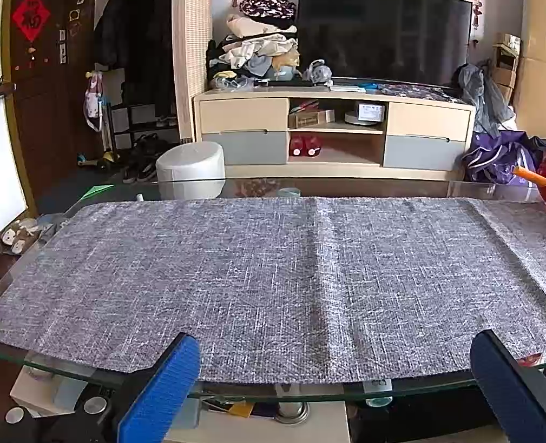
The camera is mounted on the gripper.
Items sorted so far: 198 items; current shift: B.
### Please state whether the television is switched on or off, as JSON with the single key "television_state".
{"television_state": "off"}

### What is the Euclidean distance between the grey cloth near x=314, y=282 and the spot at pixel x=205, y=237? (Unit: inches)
8 inches.

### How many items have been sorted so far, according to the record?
According to the record, 198 items have been sorted so far.

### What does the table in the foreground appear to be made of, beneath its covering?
The tabletop appears to be made of clear glass.

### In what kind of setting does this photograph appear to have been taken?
The photograph appears to have been taken in the living room of a home.

